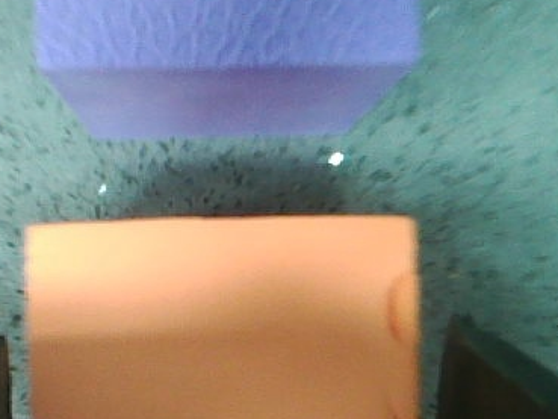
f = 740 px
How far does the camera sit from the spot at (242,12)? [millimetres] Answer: 119 millimetres.
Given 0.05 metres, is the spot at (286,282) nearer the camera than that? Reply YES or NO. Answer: NO.
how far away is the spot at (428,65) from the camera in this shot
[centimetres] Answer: 18 centimetres.
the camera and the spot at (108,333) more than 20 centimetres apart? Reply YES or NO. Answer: NO.
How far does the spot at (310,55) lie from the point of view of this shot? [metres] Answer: 0.12 metres.
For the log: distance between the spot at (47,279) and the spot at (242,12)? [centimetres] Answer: 5 centimetres.
